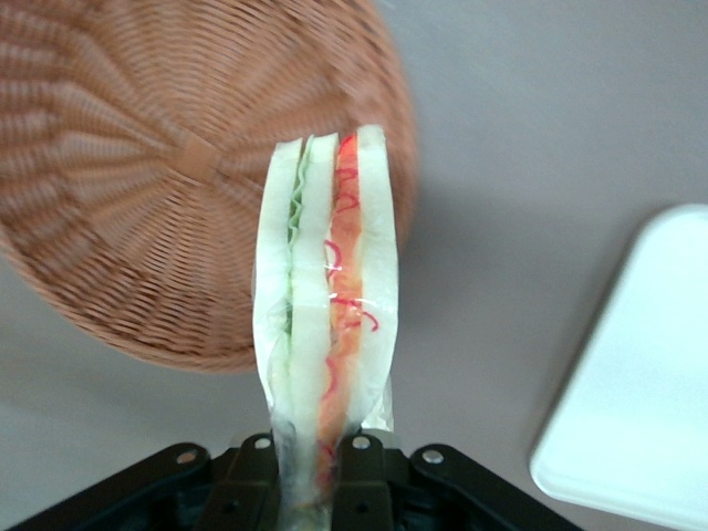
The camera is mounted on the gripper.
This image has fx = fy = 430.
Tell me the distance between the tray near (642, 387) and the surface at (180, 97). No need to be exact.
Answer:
0.41 m.
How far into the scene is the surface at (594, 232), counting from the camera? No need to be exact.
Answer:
0.31 m.
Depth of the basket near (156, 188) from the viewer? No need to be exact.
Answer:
0.31 m.
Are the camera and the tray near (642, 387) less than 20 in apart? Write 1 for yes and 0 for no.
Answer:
1
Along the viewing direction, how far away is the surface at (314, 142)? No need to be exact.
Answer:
0.18 m.
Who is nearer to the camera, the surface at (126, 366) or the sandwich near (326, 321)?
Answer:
The sandwich near (326, 321).
